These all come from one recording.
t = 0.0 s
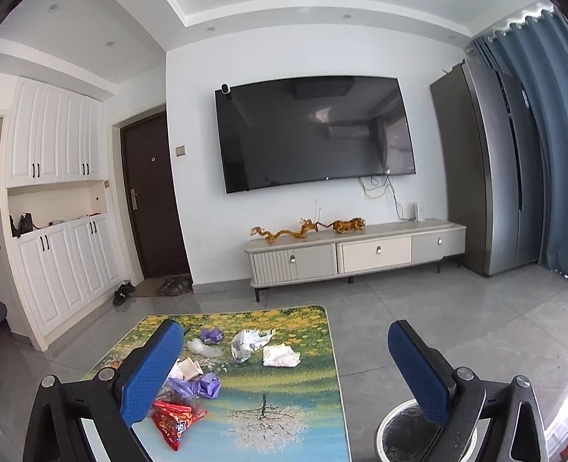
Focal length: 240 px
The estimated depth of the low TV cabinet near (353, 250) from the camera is 1.71 metres.
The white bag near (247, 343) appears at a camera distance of 0.45 metres.
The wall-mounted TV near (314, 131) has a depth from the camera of 1.80 metres.
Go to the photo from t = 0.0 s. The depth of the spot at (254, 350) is 0.49 metres.
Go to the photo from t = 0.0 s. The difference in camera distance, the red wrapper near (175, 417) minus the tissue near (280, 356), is -0.18 metres.
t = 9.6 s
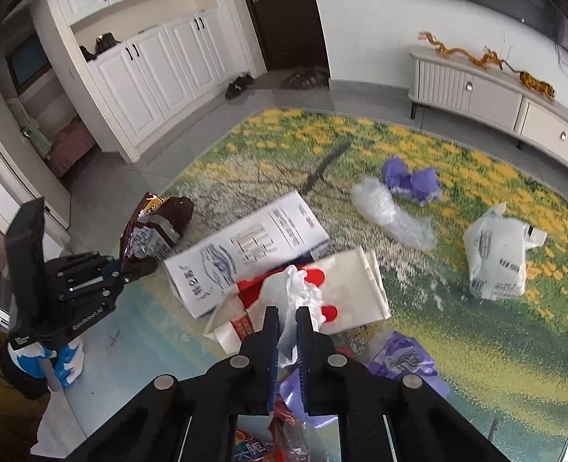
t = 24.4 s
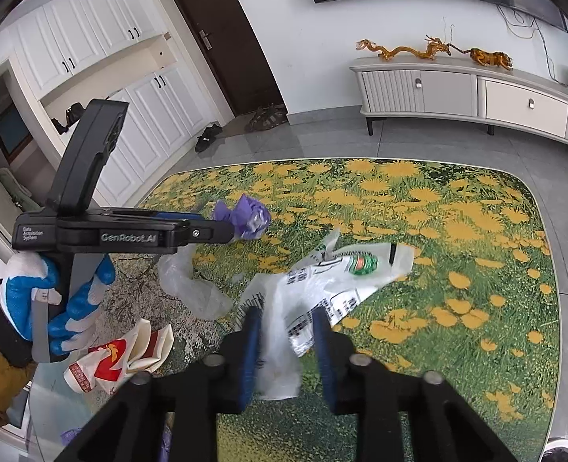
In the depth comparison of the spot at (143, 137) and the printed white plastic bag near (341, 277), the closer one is the printed white plastic bag near (341, 277).
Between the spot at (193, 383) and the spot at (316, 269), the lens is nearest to the spot at (193, 383).
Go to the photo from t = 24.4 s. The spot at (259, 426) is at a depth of 0.11 metres.
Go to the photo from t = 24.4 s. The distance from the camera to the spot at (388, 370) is 0.07 metres.
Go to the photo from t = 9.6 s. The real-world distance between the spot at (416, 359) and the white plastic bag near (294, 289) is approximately 0.08 metres.
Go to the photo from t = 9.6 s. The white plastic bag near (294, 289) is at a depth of 0.13 metres.
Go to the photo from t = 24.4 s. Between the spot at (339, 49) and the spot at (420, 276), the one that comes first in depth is the spot at (420, 276).
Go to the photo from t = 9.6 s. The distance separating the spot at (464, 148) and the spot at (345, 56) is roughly 1.51 metres.
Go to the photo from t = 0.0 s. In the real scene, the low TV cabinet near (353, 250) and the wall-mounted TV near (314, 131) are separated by 0.96 metres, point to point.
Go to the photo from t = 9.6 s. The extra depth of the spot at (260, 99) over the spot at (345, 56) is 0.41 metres.
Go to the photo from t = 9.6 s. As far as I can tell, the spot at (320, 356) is 0.08 metres from the camera.
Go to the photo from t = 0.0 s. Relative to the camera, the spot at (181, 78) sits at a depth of 1.79 metres.
